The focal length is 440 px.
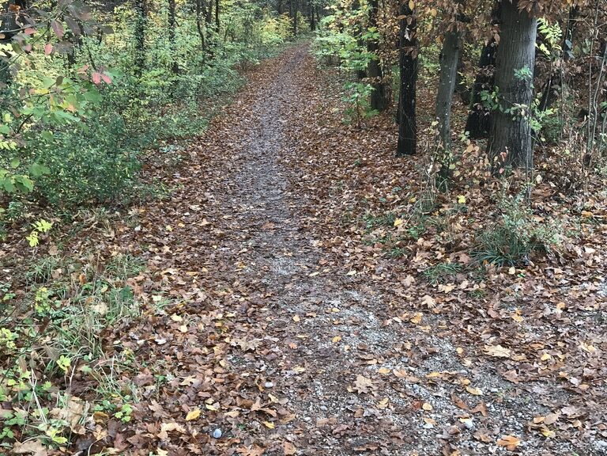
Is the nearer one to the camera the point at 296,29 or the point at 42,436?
the point at 42,436

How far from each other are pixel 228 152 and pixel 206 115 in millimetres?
4005

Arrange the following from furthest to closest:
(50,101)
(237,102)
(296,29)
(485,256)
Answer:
(296,29)
(237,102)
(485,256)
(50,101)

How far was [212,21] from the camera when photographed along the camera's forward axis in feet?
80.8

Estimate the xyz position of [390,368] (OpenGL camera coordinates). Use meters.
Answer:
(0.90, -1.44, -4.58)

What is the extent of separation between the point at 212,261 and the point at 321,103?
39.3 ft

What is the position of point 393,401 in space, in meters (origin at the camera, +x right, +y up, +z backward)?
(0.84, -1.61, -4.12)

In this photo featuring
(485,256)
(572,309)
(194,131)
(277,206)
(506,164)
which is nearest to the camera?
(572,309)

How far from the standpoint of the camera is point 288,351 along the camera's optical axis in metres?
4.90

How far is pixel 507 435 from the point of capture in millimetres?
3650

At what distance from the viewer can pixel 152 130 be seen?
10.3m

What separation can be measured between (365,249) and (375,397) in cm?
311

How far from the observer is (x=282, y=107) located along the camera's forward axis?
18.0 m

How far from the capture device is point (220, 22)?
80.7 feet

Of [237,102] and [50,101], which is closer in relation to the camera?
[50,101]

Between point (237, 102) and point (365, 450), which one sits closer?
point (365, 450)

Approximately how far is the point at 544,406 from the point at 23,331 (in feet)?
16.6

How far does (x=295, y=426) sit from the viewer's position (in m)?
3.90

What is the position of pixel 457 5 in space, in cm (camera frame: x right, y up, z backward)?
(232, 336, -671)

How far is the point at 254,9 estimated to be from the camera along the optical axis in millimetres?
27094

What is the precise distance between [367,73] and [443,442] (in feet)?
45.7

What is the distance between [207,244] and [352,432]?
14.8 feet

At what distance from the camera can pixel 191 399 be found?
412cm
